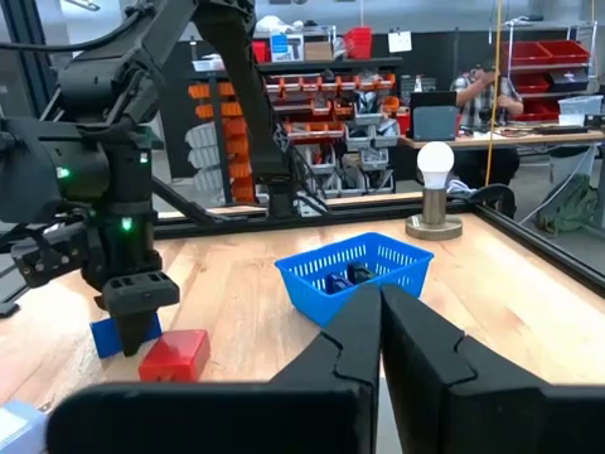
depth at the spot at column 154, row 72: 0.379 m
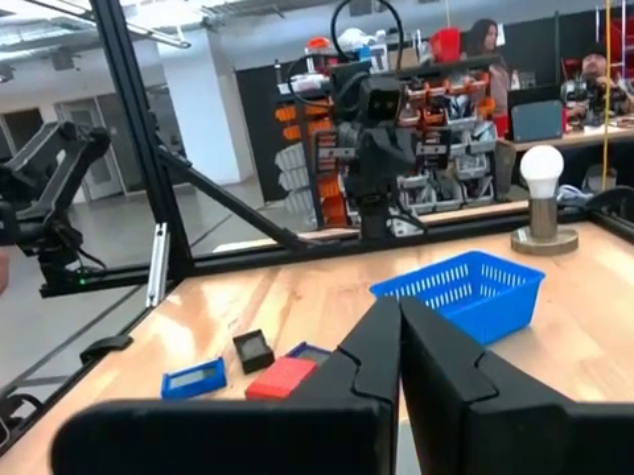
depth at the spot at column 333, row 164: 0.537 m
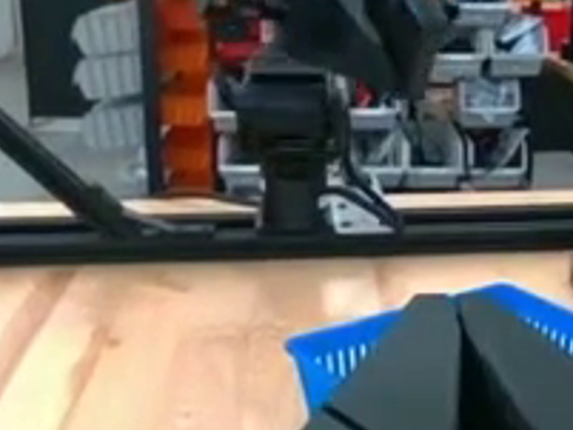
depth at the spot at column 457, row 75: 2.173 m
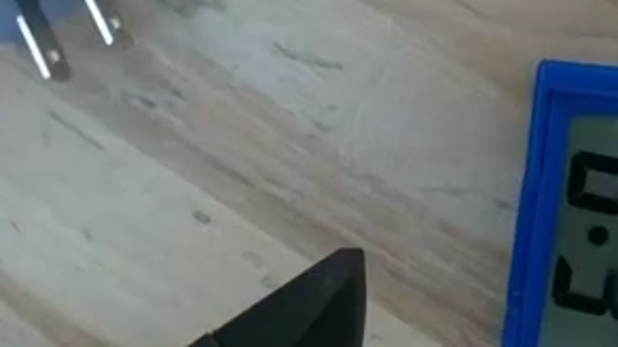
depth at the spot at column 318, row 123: 0.129 m
